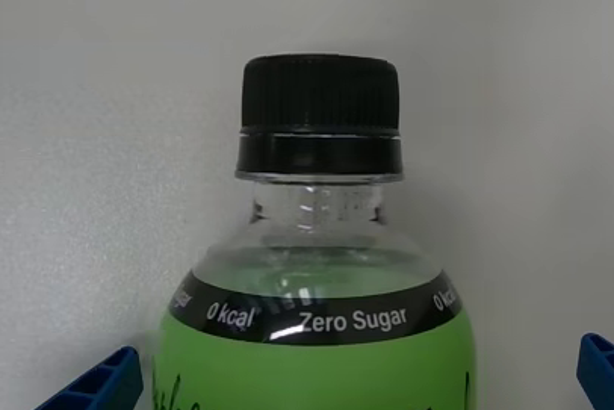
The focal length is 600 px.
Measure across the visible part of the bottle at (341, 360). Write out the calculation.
Physical size ≈ 5.7 cm
Endpoints: (155, 360), (474, 360)
Apparent size = 474 − 155 = 319 px
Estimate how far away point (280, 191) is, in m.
0.11
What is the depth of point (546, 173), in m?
0.16
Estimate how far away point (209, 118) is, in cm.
14.4
